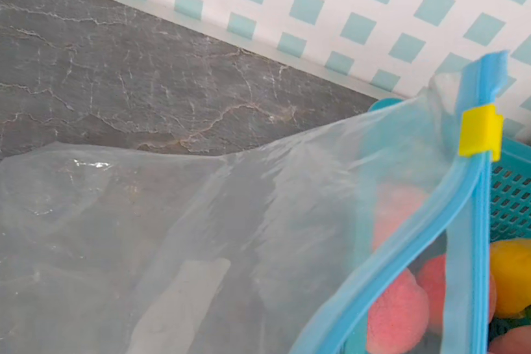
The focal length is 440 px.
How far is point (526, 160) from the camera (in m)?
0.366
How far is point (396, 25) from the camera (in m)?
0.468
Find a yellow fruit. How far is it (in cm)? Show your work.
Pixel: (524, 268)
Endpoints: (523, 238), (529, 305)
Size in pixels = √((529 − 523)² + (305 − 238)²) = 67 px
True size ≈ 5.8 cm
Depth = focal length × true size ÷ size in pixels = 440 × 5.8 ÷ 67 = 38.1 cm
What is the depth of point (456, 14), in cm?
45.1
